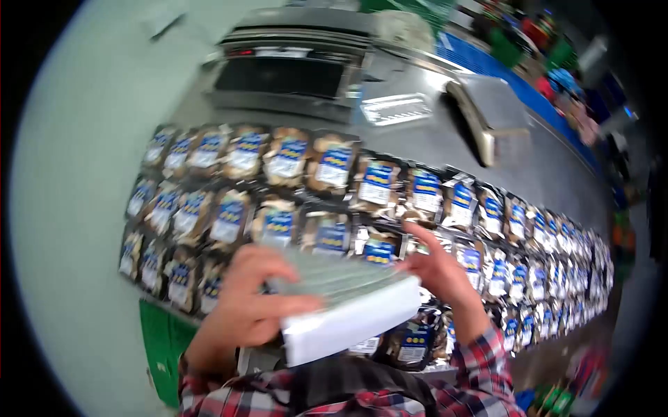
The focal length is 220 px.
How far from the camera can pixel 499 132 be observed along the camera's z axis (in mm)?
525

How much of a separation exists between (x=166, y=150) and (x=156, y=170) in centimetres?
6.7

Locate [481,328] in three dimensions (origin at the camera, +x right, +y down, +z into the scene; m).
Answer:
(0.226, 0.189, 0.241)

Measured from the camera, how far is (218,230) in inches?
17.30

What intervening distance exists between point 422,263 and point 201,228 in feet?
1.568

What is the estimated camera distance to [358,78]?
0.535m

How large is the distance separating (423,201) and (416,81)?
521 millimetres

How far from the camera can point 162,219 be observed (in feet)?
1.449

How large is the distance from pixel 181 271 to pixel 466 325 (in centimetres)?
61.1

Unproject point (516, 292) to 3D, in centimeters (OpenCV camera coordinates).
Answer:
(54.0, 25.2, 44.2)

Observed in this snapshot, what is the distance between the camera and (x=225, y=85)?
556 millimetres

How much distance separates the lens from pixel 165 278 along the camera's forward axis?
399 millimetres

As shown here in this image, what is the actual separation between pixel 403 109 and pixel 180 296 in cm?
81.9

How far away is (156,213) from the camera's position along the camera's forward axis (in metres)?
0.441

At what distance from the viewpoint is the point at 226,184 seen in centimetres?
47.6

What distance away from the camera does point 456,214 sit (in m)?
0.485

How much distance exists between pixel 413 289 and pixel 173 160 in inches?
25.76

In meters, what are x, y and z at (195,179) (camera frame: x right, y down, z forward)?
(-0.375, -0.078, 0.468)
